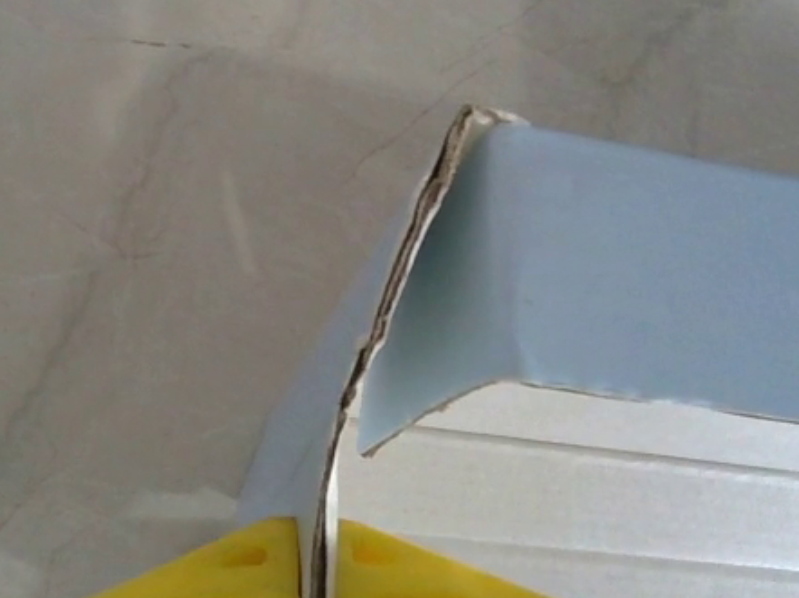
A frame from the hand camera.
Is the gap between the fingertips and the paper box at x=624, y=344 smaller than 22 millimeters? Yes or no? no
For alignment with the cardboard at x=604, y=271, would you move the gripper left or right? right
